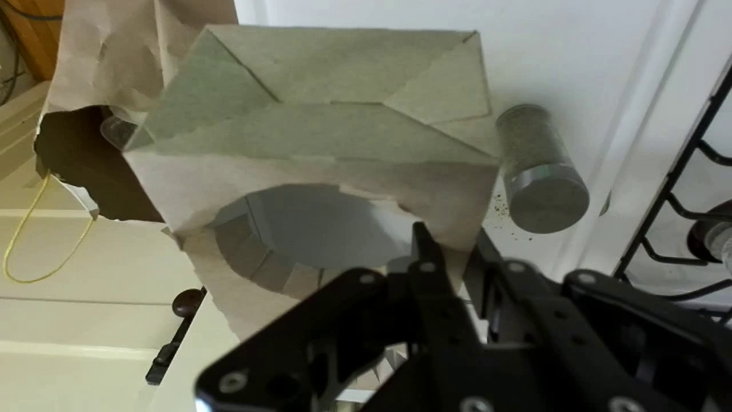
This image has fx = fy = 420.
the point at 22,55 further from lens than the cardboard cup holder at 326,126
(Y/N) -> Y.
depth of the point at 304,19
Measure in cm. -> Its depth is about 28.3cm.
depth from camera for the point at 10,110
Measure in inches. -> It's about 49.9in away.
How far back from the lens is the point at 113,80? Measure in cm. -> I'd estimate 43.5cm.
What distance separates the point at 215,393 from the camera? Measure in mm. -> 79mm, roughly.
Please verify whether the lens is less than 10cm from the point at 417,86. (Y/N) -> N.
